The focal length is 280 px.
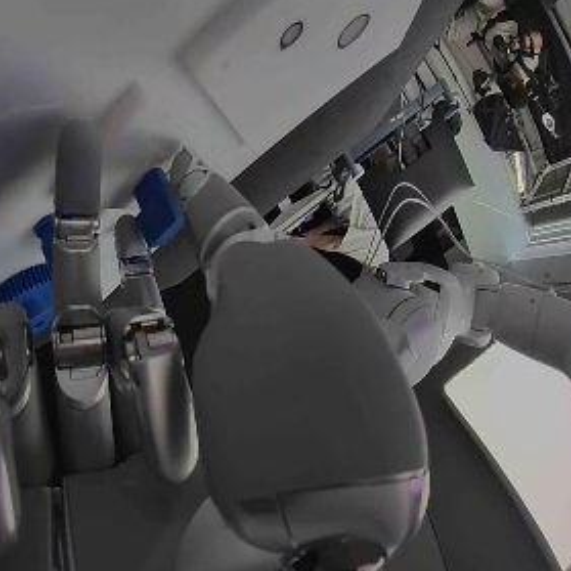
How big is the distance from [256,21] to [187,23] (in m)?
0.026

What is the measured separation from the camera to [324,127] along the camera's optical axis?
12.62 inches

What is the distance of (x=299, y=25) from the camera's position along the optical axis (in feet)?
0.317

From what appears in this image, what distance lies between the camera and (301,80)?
145 millimetres

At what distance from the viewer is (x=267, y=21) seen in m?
0.082

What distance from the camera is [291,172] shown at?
1.362 ft

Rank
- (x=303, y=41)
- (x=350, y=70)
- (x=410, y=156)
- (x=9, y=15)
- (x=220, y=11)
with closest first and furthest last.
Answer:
(x=9, y=15)
(x=220, y=11)
(x=303, y=41)
(x=350, y=70)
(x=410, y=156)

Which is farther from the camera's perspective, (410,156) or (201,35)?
(410,156)

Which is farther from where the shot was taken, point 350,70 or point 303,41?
point 350,70

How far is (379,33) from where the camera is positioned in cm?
15.2

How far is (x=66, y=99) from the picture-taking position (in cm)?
5.4

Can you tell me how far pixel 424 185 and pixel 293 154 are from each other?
118.9 cm

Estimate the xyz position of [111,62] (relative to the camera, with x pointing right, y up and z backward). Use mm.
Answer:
(-46, 52, -57)

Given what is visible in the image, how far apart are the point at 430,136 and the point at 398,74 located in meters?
1.181

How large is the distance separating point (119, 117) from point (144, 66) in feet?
0.061

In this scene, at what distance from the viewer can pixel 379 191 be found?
1350mm

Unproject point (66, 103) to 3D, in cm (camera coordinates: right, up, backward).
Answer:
(-6.0, 4.4, -5.5)

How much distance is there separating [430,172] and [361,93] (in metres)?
1.184

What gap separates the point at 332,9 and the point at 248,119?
0.217ft

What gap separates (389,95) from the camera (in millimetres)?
368

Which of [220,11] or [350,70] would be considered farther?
[350,70]

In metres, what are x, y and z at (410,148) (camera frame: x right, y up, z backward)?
(0.650, 0.530, -1.294)

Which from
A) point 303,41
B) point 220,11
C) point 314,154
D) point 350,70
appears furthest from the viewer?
point 314,154
